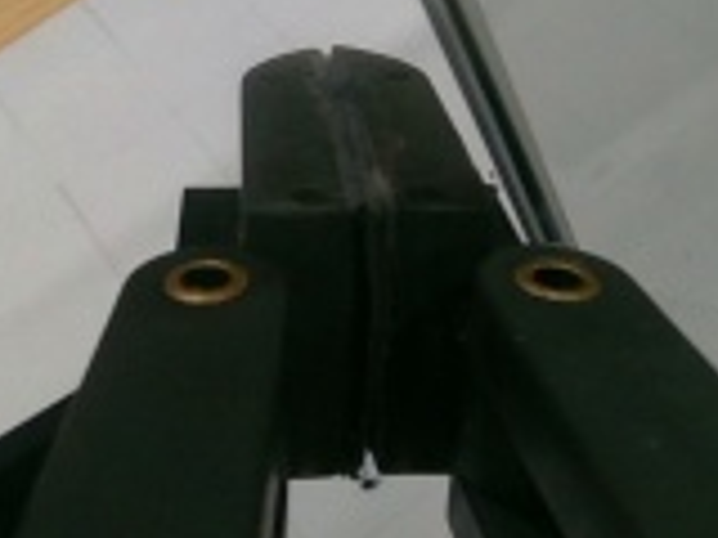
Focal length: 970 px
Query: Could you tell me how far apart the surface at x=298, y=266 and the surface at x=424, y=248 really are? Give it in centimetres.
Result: approx 1.1 cm
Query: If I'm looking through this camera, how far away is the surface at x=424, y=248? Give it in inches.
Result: Approximately 3.4 in.
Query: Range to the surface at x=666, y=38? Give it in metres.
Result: 0.200 m from the camera.
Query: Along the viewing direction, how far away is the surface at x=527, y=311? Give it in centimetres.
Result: The camera is 7.7 cm from the surface at x=527, y=311.
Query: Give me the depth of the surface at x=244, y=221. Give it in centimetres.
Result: Around 8.6 cm.
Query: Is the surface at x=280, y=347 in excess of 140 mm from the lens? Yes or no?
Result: no
